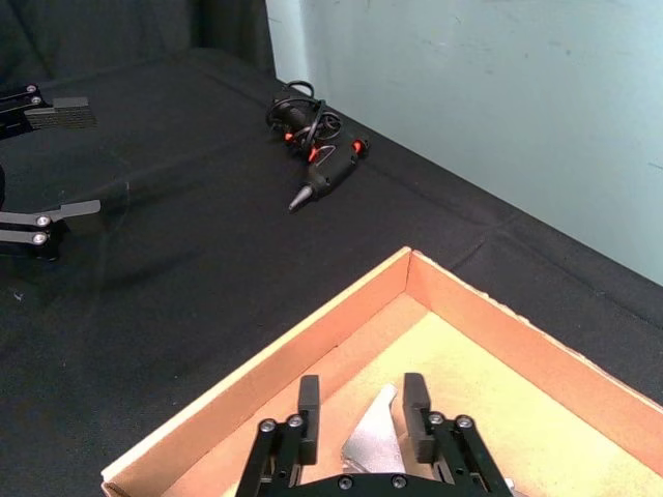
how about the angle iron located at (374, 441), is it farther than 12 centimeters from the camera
yes
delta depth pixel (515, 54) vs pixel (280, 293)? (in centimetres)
27.3
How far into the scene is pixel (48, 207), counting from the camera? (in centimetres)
36.6
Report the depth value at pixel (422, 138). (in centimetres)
77.6
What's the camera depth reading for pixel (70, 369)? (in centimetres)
24.9
